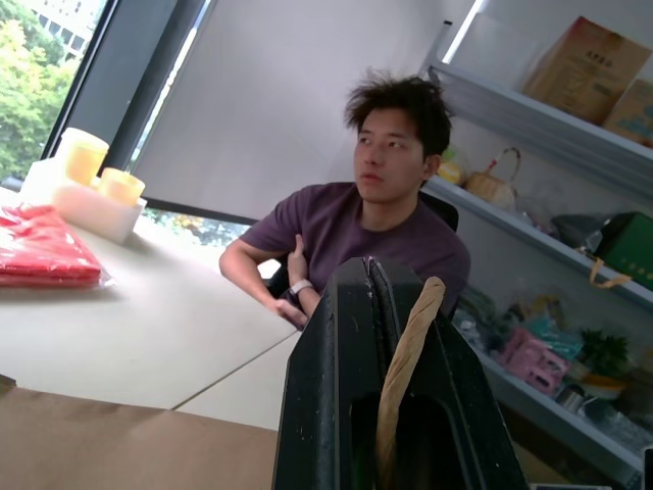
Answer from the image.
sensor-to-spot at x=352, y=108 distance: 88 cm.
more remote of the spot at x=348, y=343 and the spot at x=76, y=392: The spot at x=76, y=392.
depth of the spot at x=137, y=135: 91 cm.
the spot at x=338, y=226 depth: 95 cm.
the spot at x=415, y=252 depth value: 88 cm.
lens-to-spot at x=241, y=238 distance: 103 cm.
